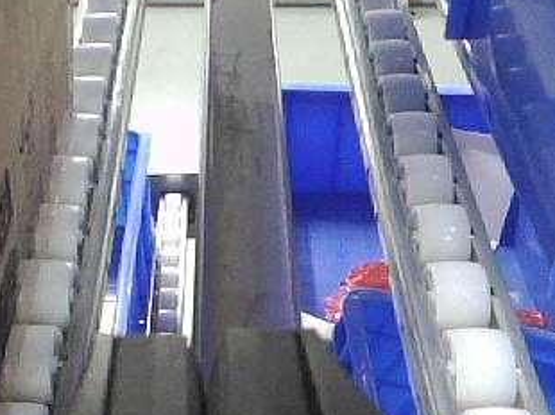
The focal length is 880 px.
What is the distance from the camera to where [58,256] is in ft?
1.277

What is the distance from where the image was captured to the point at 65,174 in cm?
43.6

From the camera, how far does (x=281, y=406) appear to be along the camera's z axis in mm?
93

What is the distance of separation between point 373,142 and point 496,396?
0.165 metres

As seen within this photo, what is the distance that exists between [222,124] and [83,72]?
14.2 centimetres

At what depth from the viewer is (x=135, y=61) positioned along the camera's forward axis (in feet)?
1.765

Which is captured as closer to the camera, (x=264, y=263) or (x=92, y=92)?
(x=264, y=263)

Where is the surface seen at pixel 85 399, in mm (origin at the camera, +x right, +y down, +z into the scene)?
(-20, 20, 94)

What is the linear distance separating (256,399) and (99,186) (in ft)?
1.164

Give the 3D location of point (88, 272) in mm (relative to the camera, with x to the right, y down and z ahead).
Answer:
(-85, 30, 395)

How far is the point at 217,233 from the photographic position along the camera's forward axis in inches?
13.53

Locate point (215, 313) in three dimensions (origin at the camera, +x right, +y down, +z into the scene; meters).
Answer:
(-0.022, 0.037, 0.310)

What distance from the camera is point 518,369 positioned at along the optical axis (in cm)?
33.9

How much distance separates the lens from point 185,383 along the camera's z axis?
9.6 centimetres

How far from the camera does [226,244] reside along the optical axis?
339mm

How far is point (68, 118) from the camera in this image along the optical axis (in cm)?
47.2

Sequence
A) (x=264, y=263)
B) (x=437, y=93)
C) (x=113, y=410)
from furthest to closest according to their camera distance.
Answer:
(x=437, y=93) → (x=264, y=263) → (x=113, y=410)

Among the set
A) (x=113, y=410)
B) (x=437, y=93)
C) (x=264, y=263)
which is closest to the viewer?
(x=113, y=410)

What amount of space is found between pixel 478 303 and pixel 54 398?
0.558ft

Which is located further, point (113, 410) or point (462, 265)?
point (462, 265)

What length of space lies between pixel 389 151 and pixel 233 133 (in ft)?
0.289

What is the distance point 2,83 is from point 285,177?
13.5 cm
